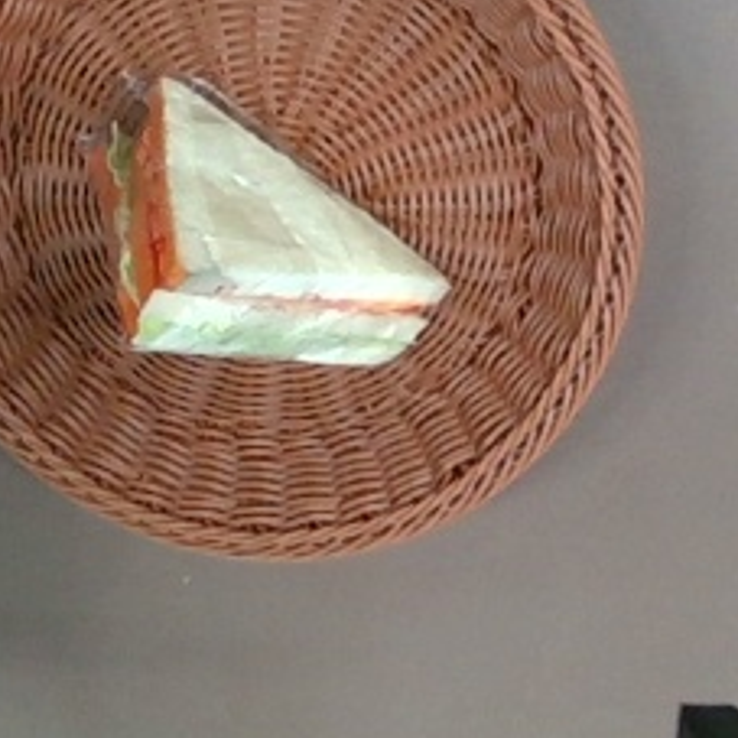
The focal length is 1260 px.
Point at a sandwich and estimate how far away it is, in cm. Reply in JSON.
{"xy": [255, 255], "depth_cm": 43.6}
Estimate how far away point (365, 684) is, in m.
0.619
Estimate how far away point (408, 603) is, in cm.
60.3
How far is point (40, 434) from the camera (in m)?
0.527
